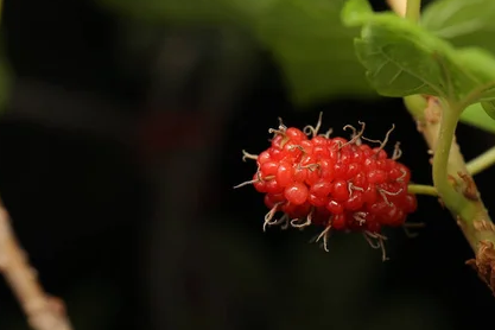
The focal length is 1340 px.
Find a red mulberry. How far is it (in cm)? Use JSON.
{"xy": [332, 183], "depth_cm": 17.2}
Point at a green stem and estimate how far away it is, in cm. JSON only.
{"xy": [444, 159], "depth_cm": 16.8}
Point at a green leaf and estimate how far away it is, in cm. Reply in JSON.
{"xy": [482, 69], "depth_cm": 15.0}
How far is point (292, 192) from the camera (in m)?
0.171
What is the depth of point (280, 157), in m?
0.173
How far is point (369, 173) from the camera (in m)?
0.175
